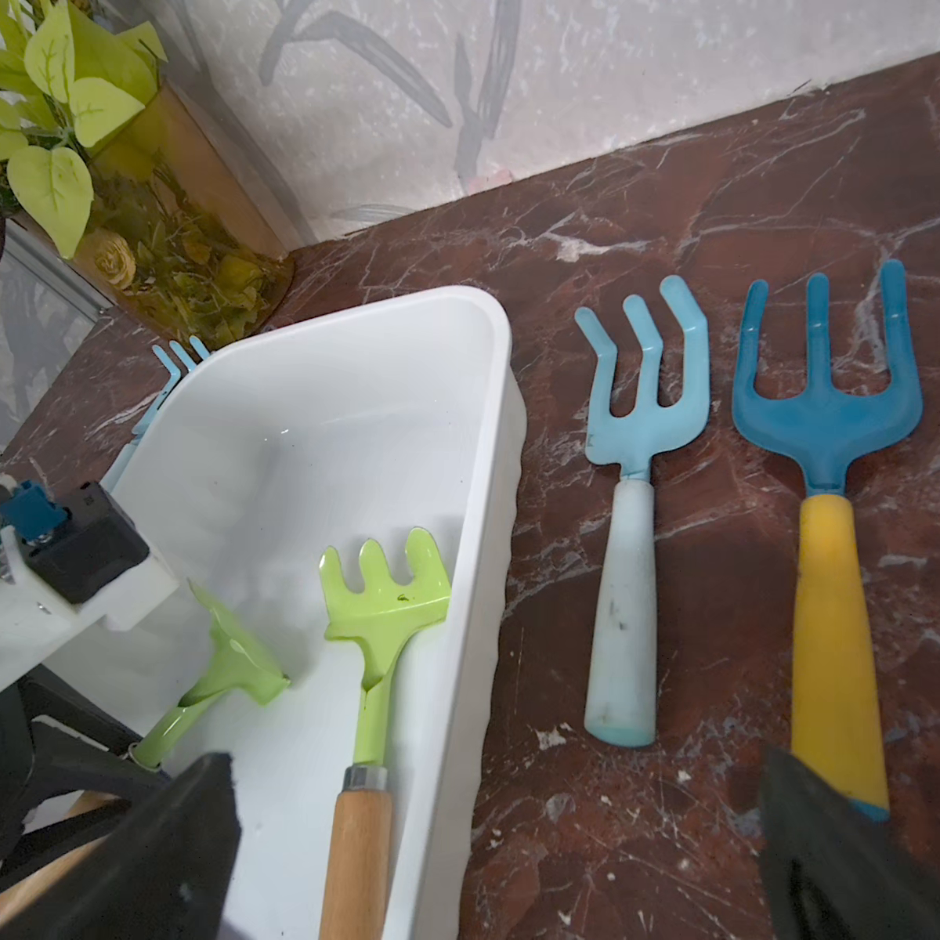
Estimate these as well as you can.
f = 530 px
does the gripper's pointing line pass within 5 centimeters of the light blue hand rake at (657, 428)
No

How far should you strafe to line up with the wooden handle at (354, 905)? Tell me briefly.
Probably 5.1 centimeters left.

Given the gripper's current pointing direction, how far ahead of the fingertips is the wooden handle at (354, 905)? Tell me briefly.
4.4 centimeters along the approach axis.

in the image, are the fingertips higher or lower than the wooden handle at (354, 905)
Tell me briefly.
The fingertips are higher in the image.

